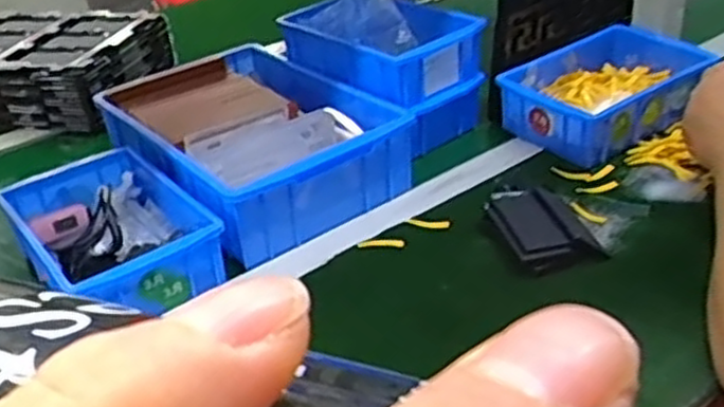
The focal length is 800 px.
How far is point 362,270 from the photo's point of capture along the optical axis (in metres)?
0.689

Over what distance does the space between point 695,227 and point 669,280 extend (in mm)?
99

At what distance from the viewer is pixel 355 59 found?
2.791 feet

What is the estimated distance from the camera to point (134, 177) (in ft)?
2.643

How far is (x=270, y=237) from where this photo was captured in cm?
71.7

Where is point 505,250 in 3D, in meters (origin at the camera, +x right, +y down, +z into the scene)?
(0.124, 0.040, 0.689)

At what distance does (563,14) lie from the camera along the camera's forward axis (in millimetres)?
972

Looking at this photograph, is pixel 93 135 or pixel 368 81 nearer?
pixel 368 81

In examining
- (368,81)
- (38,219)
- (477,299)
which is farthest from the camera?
(368,81)

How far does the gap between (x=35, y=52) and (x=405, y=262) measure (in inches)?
24.93

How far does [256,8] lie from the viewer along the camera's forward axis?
174.9 cm

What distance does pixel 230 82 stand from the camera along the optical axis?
910 mm

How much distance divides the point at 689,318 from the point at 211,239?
38.0 cm

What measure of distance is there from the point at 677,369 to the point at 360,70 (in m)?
0.445

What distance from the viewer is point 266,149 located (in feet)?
2.422

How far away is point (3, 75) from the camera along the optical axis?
0.987 metres

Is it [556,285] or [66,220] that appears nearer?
[556,285]

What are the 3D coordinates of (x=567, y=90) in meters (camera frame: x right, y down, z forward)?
(0.244, -0.134, 0.949)

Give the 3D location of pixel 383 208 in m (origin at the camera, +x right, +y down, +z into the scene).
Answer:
(0.021, 0.005, 0.772)

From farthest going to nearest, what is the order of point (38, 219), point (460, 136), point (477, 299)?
point (460, 136), point (38, 219), point (477, 299)

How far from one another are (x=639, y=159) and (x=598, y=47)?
0.223m

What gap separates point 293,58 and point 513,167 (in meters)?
0.286

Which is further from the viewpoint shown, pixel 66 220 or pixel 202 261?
pixel 66 220
